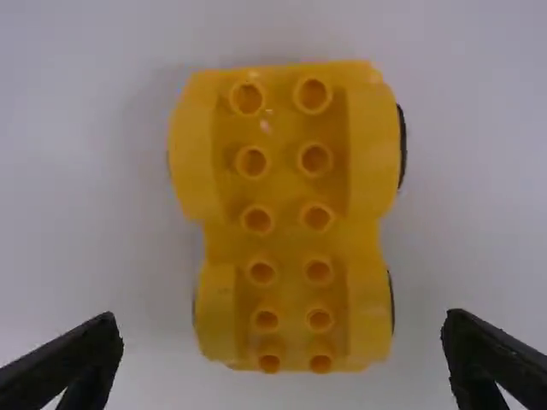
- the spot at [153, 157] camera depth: 5 inches
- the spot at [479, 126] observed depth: 4 inches
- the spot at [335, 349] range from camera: 4 inches
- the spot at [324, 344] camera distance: 4 inches
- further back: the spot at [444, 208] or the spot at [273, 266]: The spot at [444, 208]
